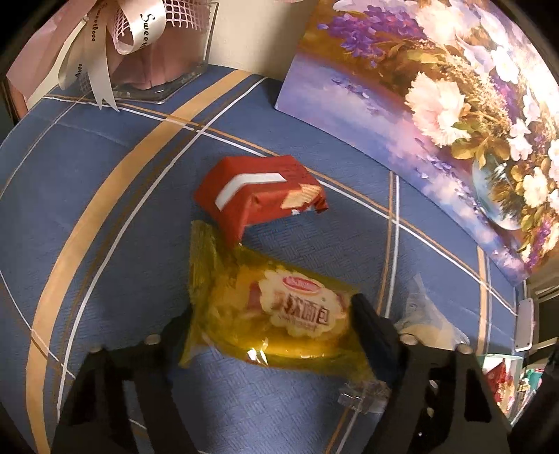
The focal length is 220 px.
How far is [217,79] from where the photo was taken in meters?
0.213

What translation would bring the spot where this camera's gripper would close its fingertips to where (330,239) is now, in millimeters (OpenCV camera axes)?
(39, -34, 27)

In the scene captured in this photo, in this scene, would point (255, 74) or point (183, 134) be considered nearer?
point (183, 134)

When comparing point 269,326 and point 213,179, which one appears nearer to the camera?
point 269,326

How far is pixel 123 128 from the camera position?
0.150 meters

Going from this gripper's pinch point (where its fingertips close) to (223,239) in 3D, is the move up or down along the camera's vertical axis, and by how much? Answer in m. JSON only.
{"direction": "up", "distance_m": 0.035}

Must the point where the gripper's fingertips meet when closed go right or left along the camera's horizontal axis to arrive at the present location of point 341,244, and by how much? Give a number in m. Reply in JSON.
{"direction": "right", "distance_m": 0.048}

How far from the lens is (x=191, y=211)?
0.454ft

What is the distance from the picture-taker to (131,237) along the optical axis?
11.9 cm

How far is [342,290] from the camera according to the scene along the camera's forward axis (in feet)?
0.361

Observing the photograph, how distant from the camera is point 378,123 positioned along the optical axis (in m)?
0.180

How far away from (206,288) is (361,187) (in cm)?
16.5

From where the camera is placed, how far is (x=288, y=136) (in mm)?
192

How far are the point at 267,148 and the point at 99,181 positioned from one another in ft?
0.497

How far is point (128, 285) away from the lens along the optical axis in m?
0.108

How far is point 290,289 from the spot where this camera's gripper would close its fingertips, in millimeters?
38

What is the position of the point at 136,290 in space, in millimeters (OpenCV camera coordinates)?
(-88, 32, 109)

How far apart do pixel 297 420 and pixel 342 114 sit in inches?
10.47

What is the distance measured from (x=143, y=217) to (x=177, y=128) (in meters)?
0.096

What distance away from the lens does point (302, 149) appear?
0.189 metres

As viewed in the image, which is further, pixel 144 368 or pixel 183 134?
pixel 183 134

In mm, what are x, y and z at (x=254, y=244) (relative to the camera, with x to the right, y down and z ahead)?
(-16, 3, 141)

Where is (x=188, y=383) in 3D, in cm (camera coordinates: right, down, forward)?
(-5.3, 8.4, 9.6)

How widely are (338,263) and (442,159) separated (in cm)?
18.0

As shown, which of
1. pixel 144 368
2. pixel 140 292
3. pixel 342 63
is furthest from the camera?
pixel 342 63

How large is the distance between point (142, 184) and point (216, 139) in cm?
7.5

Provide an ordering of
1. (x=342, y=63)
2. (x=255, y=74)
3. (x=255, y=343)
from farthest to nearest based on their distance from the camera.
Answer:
(x=255, y=74)
(x=342, y=63)
(x=255, y=343)
